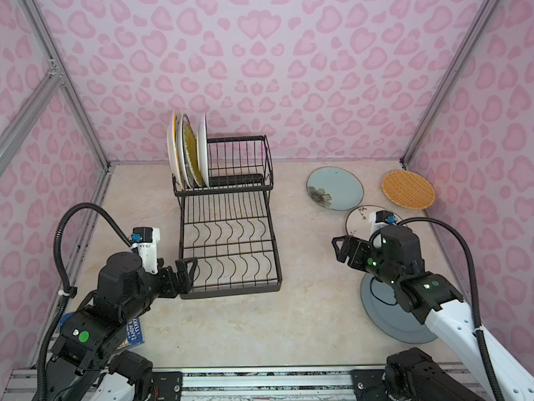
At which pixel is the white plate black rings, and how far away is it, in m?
(202, 142), 0.783 m
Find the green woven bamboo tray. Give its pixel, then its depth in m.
(190, 144), 0.777 m
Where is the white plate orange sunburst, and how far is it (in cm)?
(182, 161), 76.0 cm
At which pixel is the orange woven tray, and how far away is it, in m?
(409, 190), 1.127 m
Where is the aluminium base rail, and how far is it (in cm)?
(246, 388), 76.3 cm
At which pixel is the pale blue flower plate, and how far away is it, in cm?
(335, 186), 113.6 cm
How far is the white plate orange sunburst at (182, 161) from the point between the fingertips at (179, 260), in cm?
23.1
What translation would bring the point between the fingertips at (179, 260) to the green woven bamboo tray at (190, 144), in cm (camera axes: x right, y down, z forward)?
1.7, -27.1, 6.0
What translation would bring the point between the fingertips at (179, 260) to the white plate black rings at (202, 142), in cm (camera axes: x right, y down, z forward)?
4.5, -27.5, 6.5
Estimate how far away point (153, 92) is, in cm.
103.7
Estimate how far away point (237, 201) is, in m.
1.082
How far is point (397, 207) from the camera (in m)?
1.072
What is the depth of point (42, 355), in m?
0.469
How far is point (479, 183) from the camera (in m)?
0.912
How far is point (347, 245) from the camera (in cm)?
72.2
